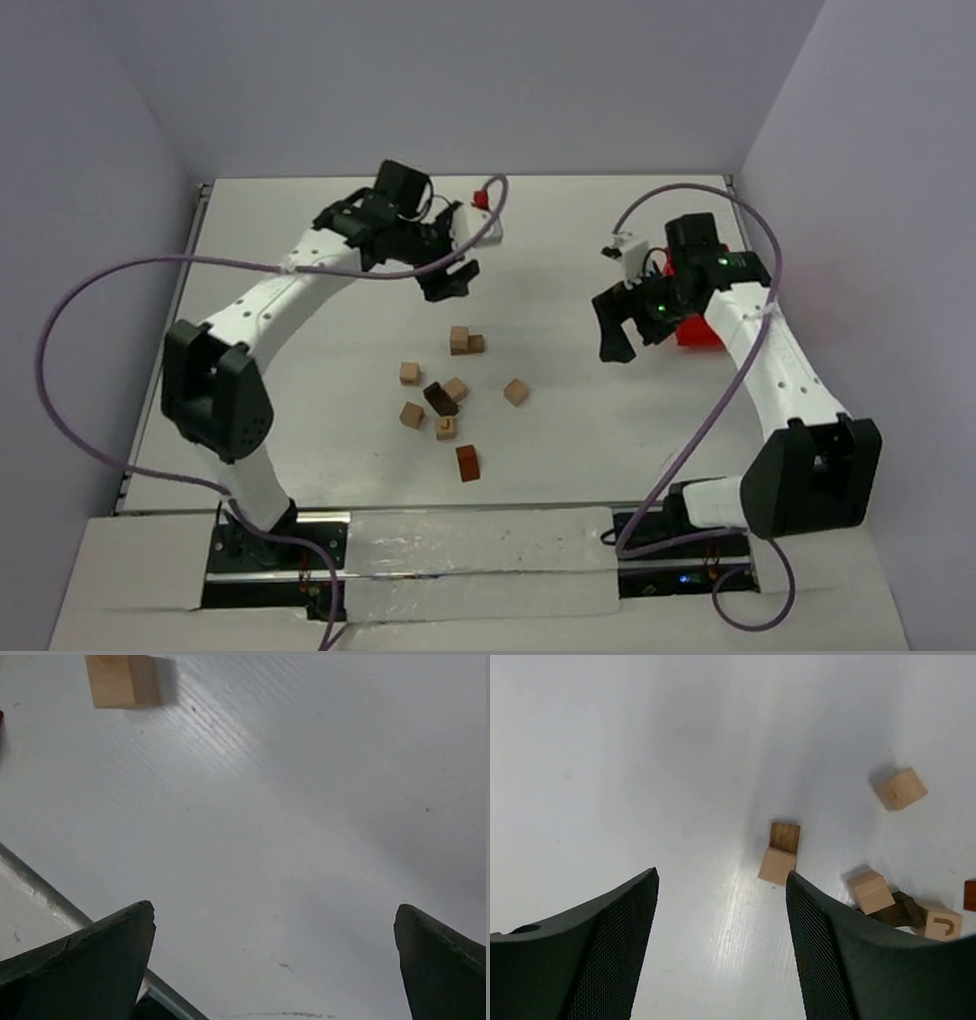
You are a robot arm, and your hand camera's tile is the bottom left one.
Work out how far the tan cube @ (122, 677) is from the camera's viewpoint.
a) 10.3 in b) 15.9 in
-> a
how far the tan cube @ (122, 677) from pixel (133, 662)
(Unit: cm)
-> 1.2 cm
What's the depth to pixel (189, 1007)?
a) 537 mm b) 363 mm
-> b
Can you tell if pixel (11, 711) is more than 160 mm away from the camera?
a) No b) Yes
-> b
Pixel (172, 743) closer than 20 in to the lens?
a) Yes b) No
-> a
